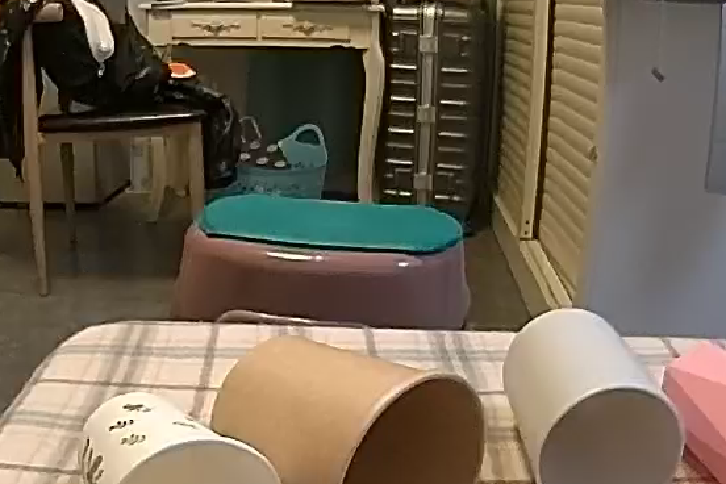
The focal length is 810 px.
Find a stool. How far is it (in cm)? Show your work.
Position in the image: (357, 263)
Endpoints: (184, 255), (464, 266)
Size in the image = √((464 - 184)² + (266 - 255)²) = 280 px
True size ≈ 31.4 cm
Depth = focal length × true size / size in the image = 810 × 31.4 / 280 = 90.8 cm
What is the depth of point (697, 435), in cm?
35.8
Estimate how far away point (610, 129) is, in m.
1.228
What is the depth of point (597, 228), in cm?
129.1
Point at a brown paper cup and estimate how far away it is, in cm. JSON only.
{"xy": [401, 459], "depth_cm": 34.3}
